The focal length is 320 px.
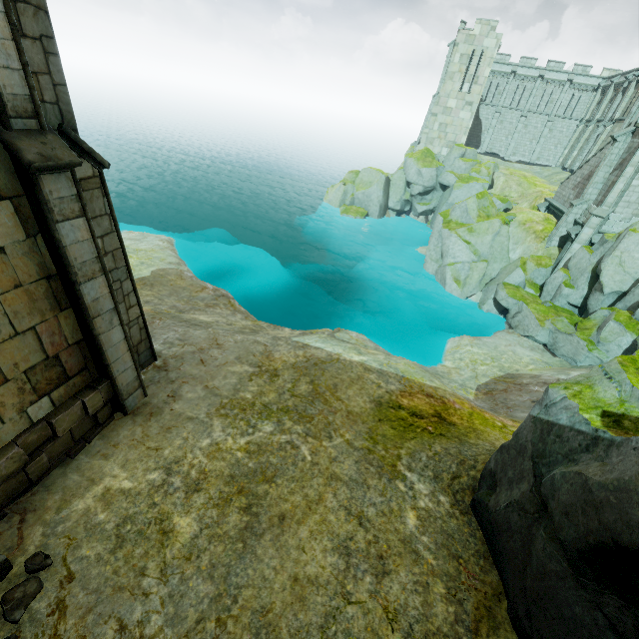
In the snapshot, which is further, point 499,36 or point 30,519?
point 499,36

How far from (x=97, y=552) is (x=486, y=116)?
63163 mm

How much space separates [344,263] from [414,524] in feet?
109

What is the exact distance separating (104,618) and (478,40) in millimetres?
52022

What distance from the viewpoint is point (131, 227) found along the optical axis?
1141 inches

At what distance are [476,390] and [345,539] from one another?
11.7 metres

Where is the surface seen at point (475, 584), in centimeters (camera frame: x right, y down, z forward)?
(307, 520, 627)

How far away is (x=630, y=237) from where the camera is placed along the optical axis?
17.7 metres

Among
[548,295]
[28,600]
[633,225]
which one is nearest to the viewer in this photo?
[28,600]

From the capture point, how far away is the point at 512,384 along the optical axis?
15594mm

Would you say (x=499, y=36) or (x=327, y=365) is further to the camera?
(x=499, y=36)

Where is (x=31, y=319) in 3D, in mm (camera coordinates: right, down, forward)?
(-5293, 9, 5871)

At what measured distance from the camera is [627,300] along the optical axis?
56.2 ft

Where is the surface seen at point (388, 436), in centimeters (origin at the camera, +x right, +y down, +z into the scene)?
(192, 324, 882)

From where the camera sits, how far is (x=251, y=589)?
228 inches

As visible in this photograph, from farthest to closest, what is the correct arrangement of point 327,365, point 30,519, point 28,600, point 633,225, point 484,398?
1. point 633,225
2. point 484,398
3. point 327,365
4. point 30,519
5. point 28,600

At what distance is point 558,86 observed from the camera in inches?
1773

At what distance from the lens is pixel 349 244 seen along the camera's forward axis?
39312 mm

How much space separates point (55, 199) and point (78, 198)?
1.35ft

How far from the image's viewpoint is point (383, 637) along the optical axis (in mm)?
5441

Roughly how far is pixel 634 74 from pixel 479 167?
18131mm

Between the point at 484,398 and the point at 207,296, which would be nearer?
the point at 484,398

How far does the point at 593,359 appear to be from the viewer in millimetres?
16766
